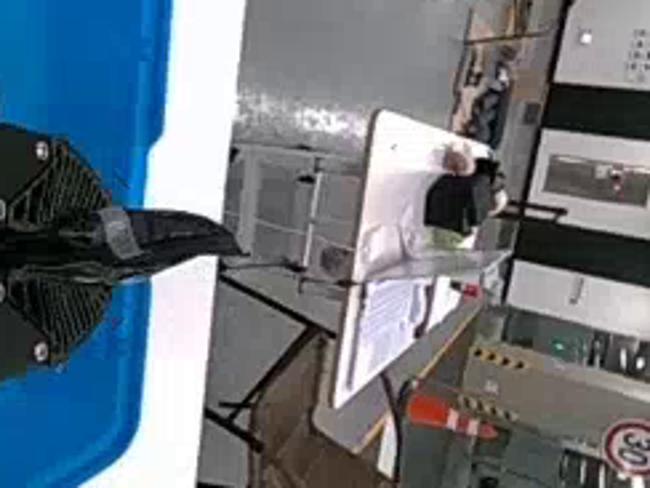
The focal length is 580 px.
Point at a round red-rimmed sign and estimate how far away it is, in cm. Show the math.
Pixel: (635, 441)
Edge pixels: (629, 475), (646, 422)
Apparent span = sqrt((646 - 629)^2 + (475 - 422)^2) = 56 px
True span: about 44.0 cm
Distance = focal length * true span / apparent span = 580 * 44.0 / 56 = 455.7 cm
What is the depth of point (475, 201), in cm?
144.0
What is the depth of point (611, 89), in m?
7.769
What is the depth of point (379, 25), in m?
2.878
